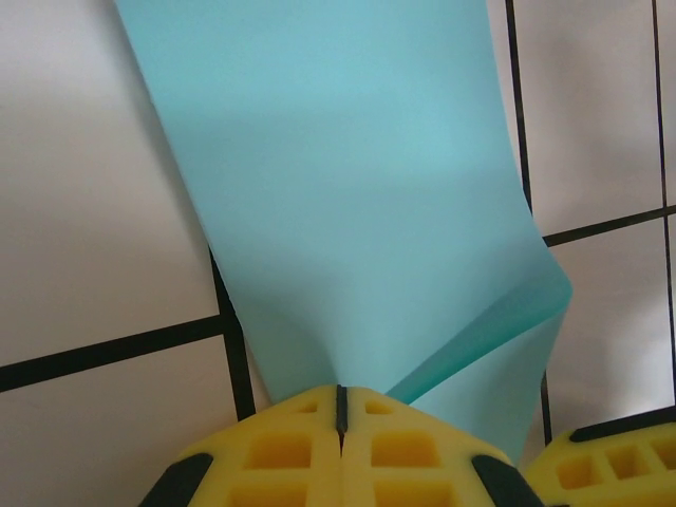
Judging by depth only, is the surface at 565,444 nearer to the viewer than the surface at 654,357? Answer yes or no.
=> Yes.
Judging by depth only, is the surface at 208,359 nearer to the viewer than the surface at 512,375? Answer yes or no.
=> Yes.
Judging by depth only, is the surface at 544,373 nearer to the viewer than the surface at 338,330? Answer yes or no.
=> No.
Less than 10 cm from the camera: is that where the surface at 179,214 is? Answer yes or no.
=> Yes.
